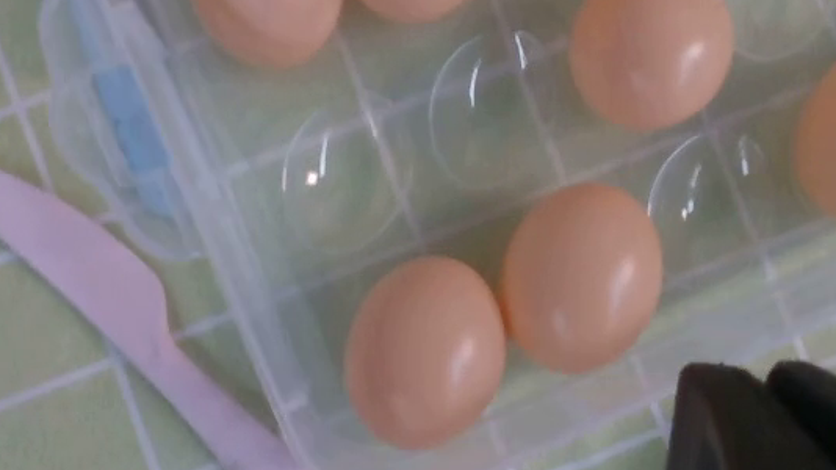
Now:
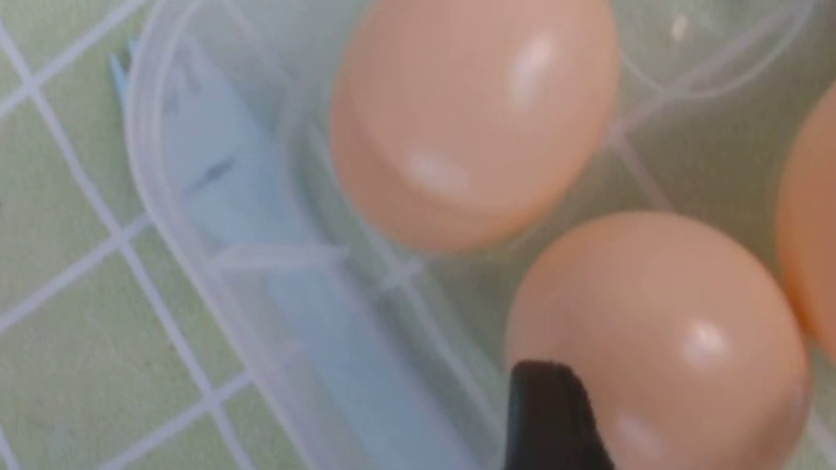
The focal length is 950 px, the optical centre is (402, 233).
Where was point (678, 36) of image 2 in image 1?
out of view
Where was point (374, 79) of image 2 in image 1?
out of view
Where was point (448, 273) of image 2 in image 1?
out of view
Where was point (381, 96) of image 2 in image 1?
out of view
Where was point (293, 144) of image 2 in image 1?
out of view
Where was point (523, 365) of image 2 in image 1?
on the gripper
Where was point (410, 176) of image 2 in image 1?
out of view
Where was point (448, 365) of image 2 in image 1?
out of view
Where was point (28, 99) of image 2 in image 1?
out of view
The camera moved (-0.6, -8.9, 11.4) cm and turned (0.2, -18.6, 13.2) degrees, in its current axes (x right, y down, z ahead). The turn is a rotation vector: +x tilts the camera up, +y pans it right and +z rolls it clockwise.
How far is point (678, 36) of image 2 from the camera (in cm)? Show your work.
Same point in image 1: out of view, so can't triangulate
Depth ≈ 17.7 cm
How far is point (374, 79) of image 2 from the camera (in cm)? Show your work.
Same point in image 1: out of view, so can't triangulate
Depth ≈ 15.2 cm
